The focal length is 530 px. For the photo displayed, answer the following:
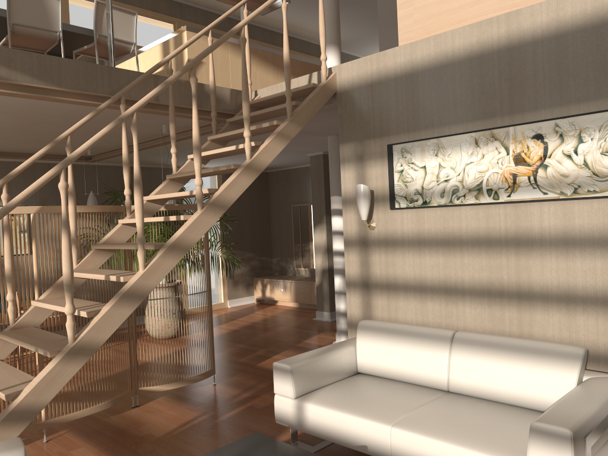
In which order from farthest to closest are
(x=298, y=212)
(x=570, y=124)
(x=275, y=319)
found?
(x=298, y=212) → (x=275, y=319) → (x=570, y=124)

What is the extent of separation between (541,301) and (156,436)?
2717mm

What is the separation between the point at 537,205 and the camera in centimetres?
322

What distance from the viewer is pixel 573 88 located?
10.0 ft

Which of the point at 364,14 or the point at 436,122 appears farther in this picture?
the point at 364,14

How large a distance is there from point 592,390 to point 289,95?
270cm

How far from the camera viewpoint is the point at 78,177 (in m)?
7.30

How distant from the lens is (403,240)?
3909mm

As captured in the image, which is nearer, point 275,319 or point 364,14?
point 275,319

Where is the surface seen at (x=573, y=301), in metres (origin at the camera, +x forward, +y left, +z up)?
(3.11, -1.59, -0.44)

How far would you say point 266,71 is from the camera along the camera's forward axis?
655cm

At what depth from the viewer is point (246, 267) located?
943cm

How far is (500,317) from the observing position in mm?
3421

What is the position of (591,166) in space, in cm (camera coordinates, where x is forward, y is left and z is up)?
(300, -163, 35)

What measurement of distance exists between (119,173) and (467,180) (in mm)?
5703

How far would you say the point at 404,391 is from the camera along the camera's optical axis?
10.4ft

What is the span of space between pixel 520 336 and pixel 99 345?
252 centimetres

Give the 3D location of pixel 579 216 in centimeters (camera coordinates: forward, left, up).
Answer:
(306, -160, 7)

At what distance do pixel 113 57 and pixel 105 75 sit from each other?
0.52 ft

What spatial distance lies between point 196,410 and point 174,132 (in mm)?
2226

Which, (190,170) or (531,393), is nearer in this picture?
(531,393)

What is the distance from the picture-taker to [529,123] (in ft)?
10.5

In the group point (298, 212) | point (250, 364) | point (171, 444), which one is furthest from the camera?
point (298, 212)
